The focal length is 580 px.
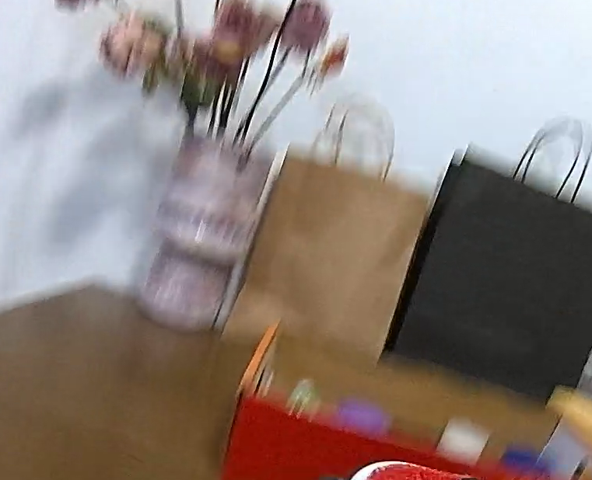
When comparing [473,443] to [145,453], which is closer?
[145,453]

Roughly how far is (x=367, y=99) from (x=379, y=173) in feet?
0.41

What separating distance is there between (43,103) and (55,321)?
1.448ft

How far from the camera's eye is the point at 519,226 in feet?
2.31

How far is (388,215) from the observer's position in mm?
762

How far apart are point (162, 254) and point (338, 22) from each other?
415 mm

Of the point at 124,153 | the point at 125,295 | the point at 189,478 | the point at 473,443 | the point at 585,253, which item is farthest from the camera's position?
the point at 124,153

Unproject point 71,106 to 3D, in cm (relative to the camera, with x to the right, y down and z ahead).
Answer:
(-35.7, -22.1, 85.8)

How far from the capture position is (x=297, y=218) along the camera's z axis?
0.78m

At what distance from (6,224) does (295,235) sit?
0.49m

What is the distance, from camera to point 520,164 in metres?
0.80

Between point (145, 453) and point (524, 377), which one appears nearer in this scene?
point (145, 453)

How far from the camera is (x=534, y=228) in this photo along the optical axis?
70.2 centimetres

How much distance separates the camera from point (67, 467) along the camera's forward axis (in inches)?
12.63

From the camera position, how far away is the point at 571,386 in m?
0.69

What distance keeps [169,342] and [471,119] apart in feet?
1.70

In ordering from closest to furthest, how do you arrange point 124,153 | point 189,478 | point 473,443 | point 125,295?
point 189,478
point 473,443
point 125,295
point 124,153

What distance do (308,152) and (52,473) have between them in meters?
0.60

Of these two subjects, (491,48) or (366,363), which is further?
(491,48)

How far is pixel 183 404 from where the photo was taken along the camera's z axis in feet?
1.58

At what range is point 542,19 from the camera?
79.5 centimetres

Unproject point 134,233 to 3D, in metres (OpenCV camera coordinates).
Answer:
(-0.245, -0.016, 0.857)

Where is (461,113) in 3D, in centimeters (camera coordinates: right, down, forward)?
(23.3, -19.1, 81.0)
